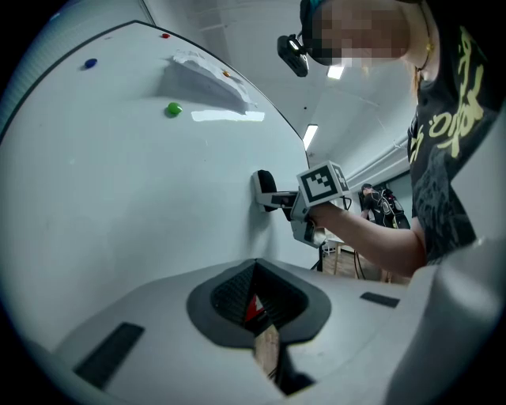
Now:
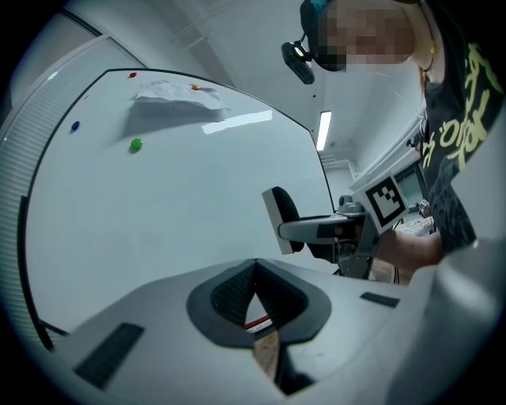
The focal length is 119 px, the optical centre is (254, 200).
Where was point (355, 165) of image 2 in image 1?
hidden
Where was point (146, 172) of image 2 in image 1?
[183, 141]
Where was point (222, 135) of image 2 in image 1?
[248, 128]
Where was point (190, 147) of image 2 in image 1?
[224, 130]
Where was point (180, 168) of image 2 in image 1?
[217, 147]
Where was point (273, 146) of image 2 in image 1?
[281, 149]
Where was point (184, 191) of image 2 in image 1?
[220, 170]
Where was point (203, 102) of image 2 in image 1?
[237, 91]
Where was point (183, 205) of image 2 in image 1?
[219, 184]
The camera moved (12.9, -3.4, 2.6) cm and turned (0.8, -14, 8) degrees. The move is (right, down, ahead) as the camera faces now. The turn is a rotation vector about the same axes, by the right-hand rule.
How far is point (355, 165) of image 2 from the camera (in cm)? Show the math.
Same point in image 1: hidden, so can't triangulate
Depth by eye ≈ 283.1 cm
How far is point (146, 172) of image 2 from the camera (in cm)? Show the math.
Same point in image 1: (183, 141)
Lens distortion: too large to triangulate
Depth by eye ≈ 19.8 cm
